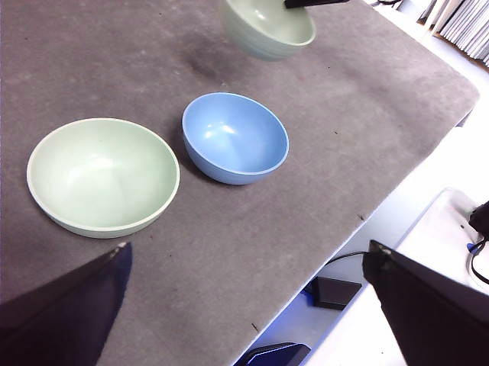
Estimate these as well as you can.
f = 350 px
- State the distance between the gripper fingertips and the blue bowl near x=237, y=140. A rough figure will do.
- 36 cm
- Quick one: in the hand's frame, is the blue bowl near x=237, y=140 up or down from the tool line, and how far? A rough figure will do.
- down: 4 cm
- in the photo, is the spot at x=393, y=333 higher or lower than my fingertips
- lower
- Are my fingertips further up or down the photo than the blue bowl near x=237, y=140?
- down
